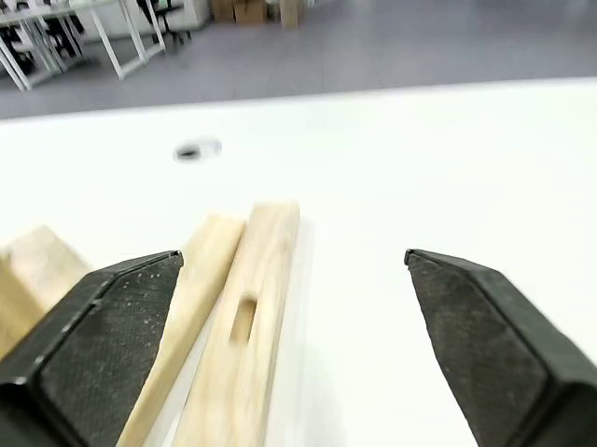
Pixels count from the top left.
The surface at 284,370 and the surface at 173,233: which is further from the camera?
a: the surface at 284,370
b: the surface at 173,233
b
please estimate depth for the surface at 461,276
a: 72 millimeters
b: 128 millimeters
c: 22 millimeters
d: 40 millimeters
a
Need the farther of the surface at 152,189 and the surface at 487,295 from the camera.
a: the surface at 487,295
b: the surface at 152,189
b
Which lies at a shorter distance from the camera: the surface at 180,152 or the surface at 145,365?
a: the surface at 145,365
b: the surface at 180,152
a
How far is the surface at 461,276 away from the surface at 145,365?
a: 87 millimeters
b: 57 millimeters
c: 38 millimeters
a
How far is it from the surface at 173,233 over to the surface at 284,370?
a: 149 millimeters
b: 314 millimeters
a
